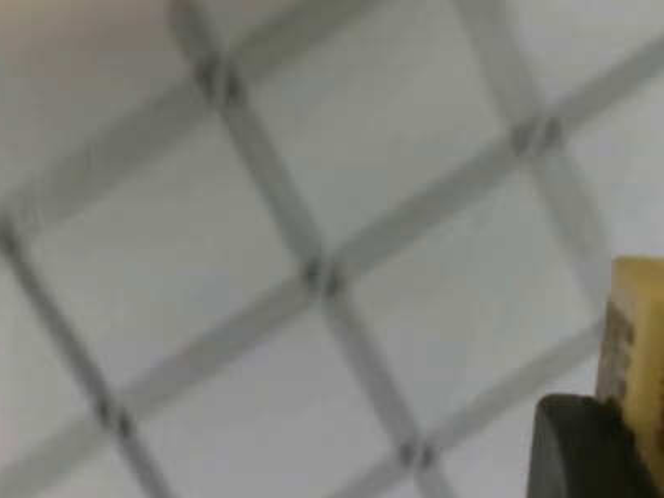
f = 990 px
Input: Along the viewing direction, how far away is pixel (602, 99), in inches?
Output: 8.2 in
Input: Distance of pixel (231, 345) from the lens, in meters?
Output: 0.211 m
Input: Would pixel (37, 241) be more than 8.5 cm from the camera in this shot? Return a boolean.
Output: true
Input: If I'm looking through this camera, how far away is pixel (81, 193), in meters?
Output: 0.200 m
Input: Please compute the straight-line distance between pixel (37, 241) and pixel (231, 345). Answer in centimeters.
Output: 4.5 cm
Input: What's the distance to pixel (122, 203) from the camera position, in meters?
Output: 0.201 m
